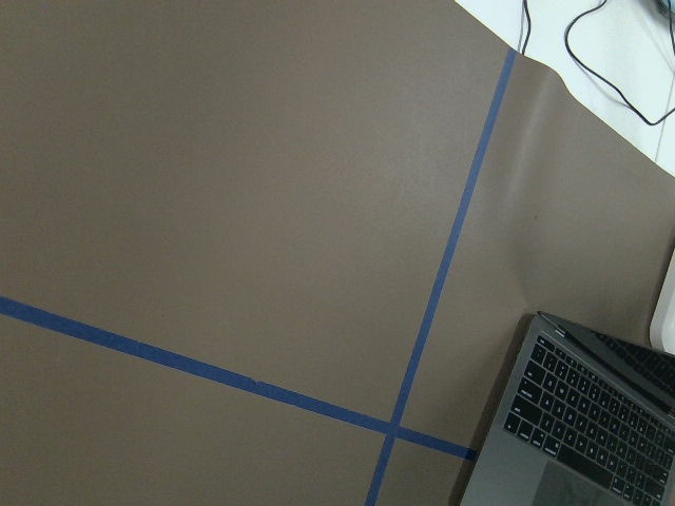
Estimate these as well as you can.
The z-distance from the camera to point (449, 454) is 448 mm.
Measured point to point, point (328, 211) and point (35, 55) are 228 mm apart.
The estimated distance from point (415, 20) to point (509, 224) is 214 mm.
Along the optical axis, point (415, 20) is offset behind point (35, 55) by 131 mm.
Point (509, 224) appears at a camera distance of 489 mm.
